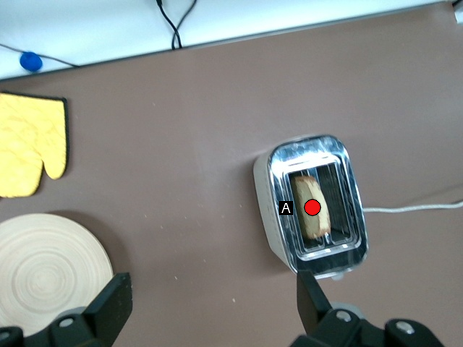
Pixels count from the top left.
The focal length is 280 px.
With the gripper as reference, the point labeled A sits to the right.
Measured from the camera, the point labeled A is 45 centimeters away.
